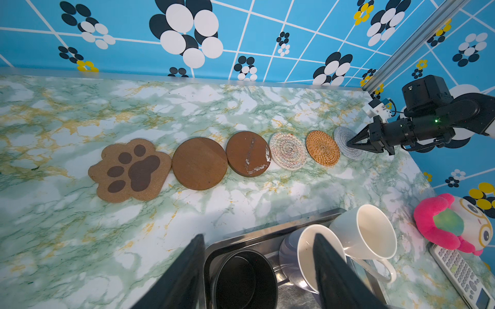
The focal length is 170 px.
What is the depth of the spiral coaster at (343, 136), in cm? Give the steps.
True size ≈ 11.0 cm
Edges: (338, 127), (358, 159)
Size in the image = √((358 − 338)² + (159 − 127)²) = 38 px
Depth = focal length × true size / size in the image = 170 × 11.0 / 38 = 49.2 cm
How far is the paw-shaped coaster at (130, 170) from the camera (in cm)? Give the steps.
True size ≈ 10.0 cm
Edges: (128, 142), (131, 196)
Size in the image = √((131 − 128)² + (196 − 142)²) = 54 px
Depth = focal length × true size / size in the image = 170 × 10.0 / 54 = 31.5 cm
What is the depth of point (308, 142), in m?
0.486
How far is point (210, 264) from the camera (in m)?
0.289
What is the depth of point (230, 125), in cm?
44.0
